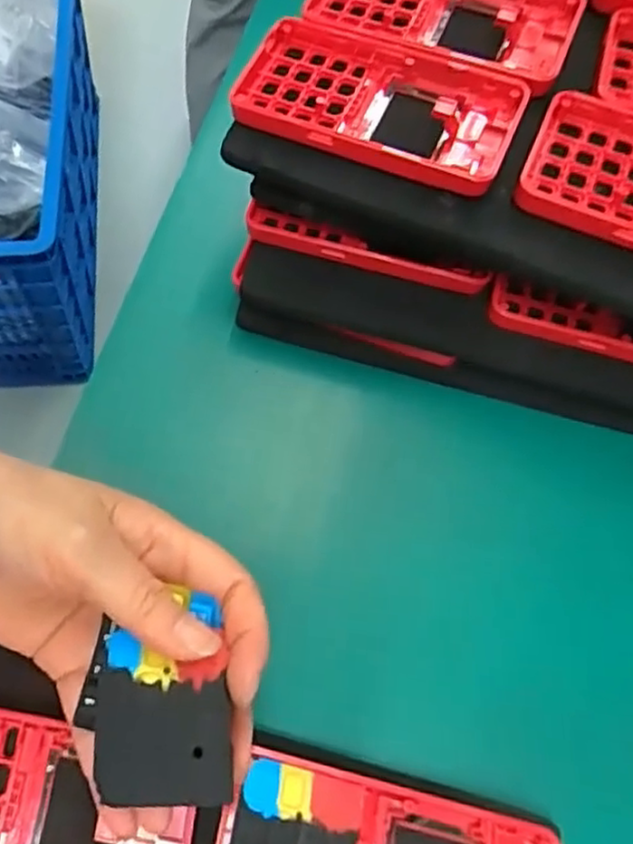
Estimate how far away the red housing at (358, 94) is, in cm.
31.4
